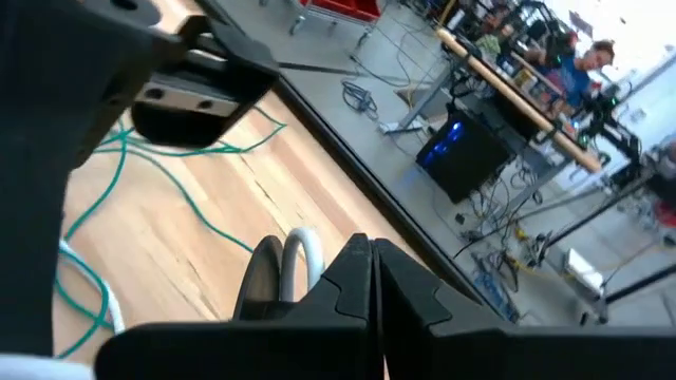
- How far is the point at (x=14, y=203) away from the point at (x=518, y=143)? I need it in millimetres. Number only.
= 2460
- The point at (x=267, y=141) nearer to the lens than the point at (x=518, y=143)? Write 1 for yes and 0 for no.
= 1
- Is the point at (x=611, y=121) at less than 2800 mm from the camera? Write 1 for yes and 0 for no.
= 1
- Estimate the camera's range to the point at (x=205, y=228). I need it in millimetres. Number only.
= 258
- What's the depth of the point at (x=306, y=44) in this frame? I need it in millimetres. Number only.
= 2862
- Looking at this photo, is the point at (x=141, y=255) or the point at (x=14, y=203) farther from where the picture was taken?
= point at (x=141, y=255)
- How much is the distance from the point at (x=306, y=44) to the point at (x=205, y=228)? I need it in millimetres. Number only.
= 2901
